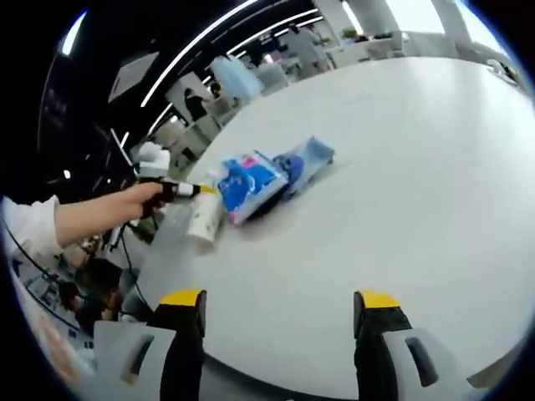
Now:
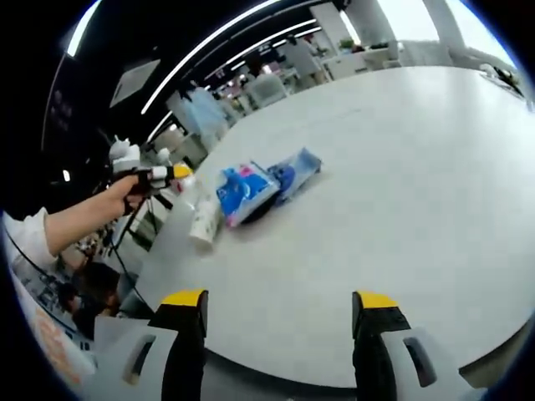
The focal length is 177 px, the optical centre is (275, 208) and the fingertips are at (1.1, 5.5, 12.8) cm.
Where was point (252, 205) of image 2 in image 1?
[258, 200]
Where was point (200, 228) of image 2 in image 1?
[200, 225]
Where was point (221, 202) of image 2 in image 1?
[222, 196]
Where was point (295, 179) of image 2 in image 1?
[304, 170]
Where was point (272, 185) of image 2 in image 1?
[280, 177]
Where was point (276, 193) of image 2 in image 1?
[284, 186]
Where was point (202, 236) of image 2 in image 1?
[202, 234]
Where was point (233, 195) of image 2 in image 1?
[236, 188]
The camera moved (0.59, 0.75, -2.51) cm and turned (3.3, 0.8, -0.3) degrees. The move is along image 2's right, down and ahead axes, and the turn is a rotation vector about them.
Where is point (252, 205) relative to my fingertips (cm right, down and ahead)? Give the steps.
Same point in image 1: (258, 200)
Lens distortion: small
Corrected for the turn = (258, 200) rotated by (-3.3, -0.8, 0.3) degrees = (256, 210)
Parallax in y = 210 - 205 = 5 px, too small to triangulate
Depth ~ 27.8 cm
Right of the camera = (x - centre x) * depth / focal length = (252 - 275) * 27.8 / 177 = -3.6 cm
Down from the camera = (y - centre y) * depth / focal length = (205 - 208) * 27.8 / 177 = -0.5 cm
From the fingertips = (right, down, depth) - fingertips = (-3.6, -0.5, 27.8) - (1.1, 5.5, 12.8) = (-4.7, -6.0, 15.0) cm
Between the fingers? no
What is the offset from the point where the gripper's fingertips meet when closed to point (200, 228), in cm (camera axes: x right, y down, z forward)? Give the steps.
Same point in image 1: (200, 225)
Lens distortion: small
Corrected for the turn = (200, 225) rotated by (-3.3, -0.8, 0.3) degrees = (196, 235)
Parallax in y = 235 - 228 = 7 px, too small to triangulate
Depth ~ 30.9 cm
Right of the camera ~ -14.1 cm
Down from the camera ~ 3.8 cm
From the fingertips = (right, down, depth) - fingertips = (-14.1, 3.8, 30.9) - (1.1, 5.5, 12.8) = (-15.2, -1.7, 18.1) cm
Between the fingers? no
